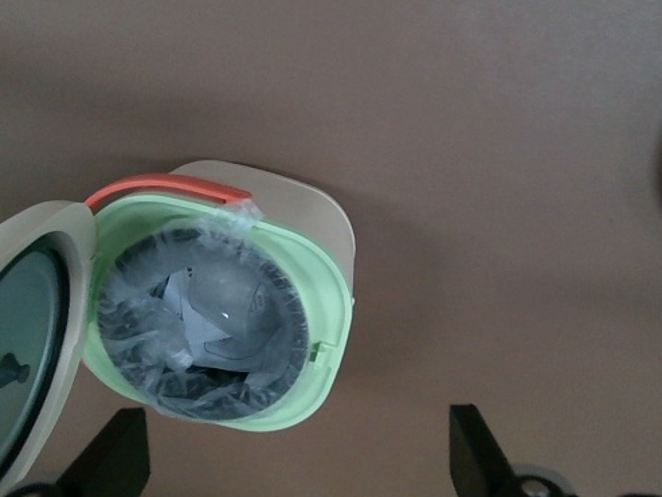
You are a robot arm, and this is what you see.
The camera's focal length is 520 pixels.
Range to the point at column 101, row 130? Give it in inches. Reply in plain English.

It's 18.6 inches away.

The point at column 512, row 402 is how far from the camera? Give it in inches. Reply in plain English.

It's 21.3 inches away.

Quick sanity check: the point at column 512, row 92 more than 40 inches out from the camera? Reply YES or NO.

NO

